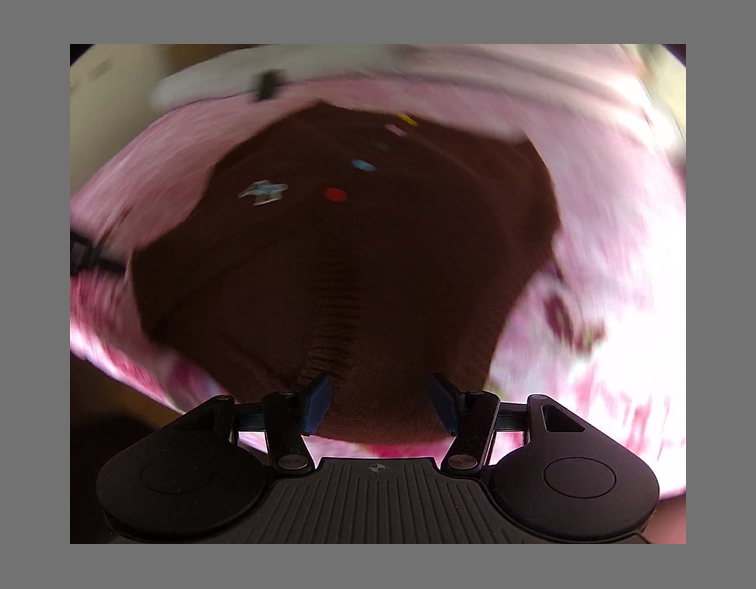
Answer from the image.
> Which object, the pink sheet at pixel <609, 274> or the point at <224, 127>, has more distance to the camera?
the point at <224, 127>
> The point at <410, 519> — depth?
4.2 cm
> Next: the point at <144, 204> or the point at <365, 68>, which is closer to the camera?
the point at <144, 204>
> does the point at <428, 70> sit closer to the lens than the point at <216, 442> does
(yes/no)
no
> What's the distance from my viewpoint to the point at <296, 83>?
68.4 cm
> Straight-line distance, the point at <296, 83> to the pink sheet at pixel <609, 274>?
97.0 cm
